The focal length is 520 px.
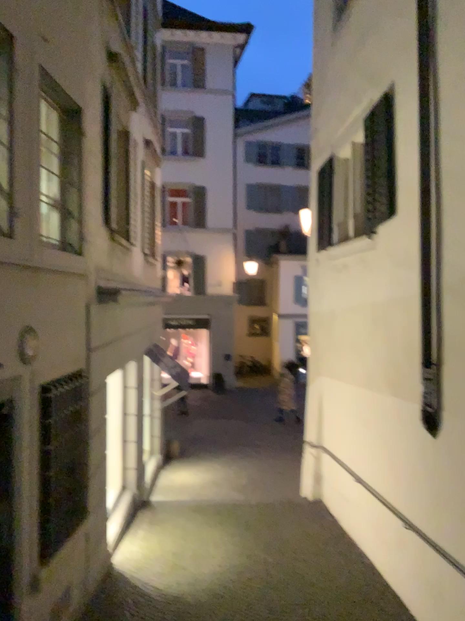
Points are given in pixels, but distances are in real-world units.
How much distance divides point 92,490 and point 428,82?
4685 mm

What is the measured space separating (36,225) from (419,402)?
353 centimetres

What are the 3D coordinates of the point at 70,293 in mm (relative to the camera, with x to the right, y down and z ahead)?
(-1360, -86, 4355)

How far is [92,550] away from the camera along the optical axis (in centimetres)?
480

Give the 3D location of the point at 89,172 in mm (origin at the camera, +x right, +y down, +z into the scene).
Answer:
(-1350, -1249, 4914)

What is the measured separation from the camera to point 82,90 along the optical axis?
4.73m

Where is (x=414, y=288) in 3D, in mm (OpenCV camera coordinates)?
(1712, -141, 4840)

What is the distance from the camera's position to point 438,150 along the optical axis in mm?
4328

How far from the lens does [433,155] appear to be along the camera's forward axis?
4.39 meters

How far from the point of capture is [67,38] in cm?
435

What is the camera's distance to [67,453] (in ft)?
13.9

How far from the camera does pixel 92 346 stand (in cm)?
489

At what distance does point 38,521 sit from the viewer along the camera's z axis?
378 cm

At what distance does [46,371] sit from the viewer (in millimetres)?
3898

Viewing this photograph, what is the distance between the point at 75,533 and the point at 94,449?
732 millimetres
